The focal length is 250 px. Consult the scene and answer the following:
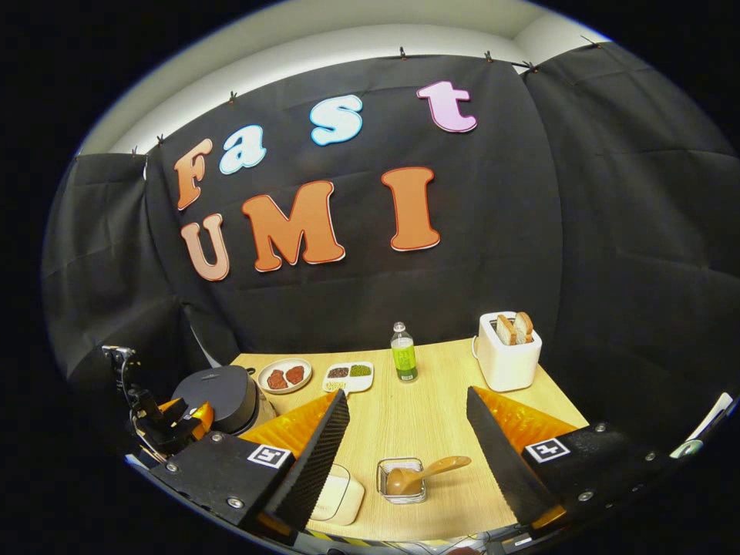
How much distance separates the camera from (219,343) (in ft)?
3.731

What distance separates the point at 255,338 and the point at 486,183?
1.160 meters

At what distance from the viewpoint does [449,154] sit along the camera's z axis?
0.704 m

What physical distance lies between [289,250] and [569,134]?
1141 mm

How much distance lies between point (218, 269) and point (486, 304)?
3.607 feet

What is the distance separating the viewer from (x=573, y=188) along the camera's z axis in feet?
1.931

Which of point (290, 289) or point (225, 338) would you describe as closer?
point (290, 289)

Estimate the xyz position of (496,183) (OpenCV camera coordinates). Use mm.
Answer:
(416, -367, 703)

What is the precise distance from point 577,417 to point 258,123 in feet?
4.746

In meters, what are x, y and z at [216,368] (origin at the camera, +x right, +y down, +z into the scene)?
(-0.408, 0.259, 0.507)

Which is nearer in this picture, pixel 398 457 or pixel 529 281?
pixel 398 457

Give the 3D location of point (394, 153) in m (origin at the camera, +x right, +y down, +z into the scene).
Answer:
(0.068, -0.467, 0.724)

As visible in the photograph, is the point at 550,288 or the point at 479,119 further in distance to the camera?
the point at 550,288

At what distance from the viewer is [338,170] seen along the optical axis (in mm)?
759

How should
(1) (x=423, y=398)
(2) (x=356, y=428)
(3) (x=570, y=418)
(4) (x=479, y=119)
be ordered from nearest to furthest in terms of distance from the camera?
(3) (x=570, y=418) < (2) (x=356, y=428) < (1) (x=423, y=398) < (4) (x=479, y=119)

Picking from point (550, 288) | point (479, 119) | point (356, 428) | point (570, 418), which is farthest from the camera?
point (550, 288)

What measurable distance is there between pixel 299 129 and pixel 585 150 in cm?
101.5

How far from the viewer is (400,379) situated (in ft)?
2.106

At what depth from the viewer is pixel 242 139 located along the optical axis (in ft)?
2.475

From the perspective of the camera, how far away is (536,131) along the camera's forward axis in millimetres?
613

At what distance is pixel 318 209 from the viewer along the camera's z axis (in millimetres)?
797

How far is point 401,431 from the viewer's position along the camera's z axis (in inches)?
17.62

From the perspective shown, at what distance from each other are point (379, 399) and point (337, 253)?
1.773ft
